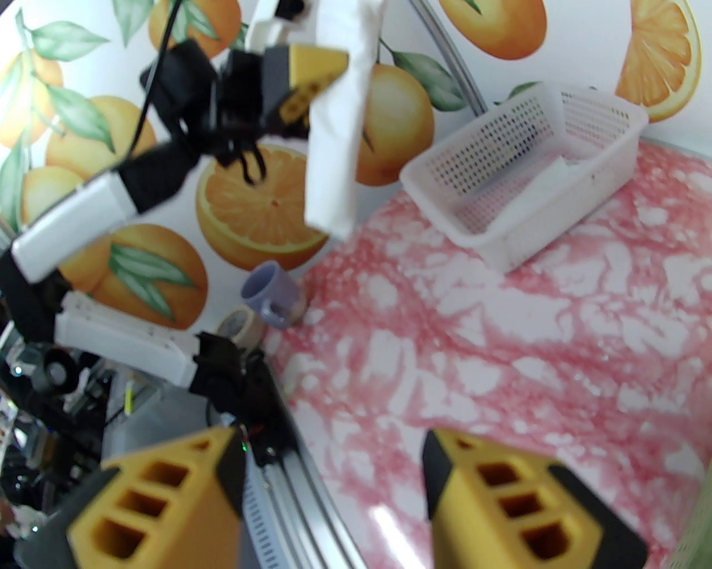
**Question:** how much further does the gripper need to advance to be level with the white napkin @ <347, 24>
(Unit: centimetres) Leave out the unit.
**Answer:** 19.5

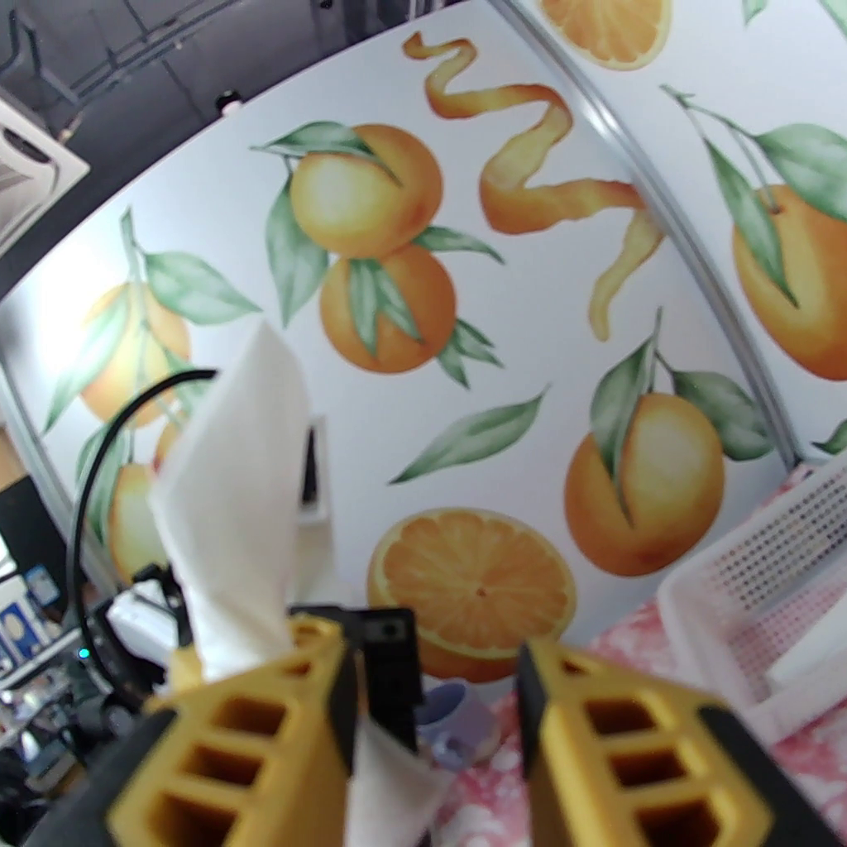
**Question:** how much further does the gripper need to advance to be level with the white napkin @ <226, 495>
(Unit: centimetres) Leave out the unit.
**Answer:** 2.5

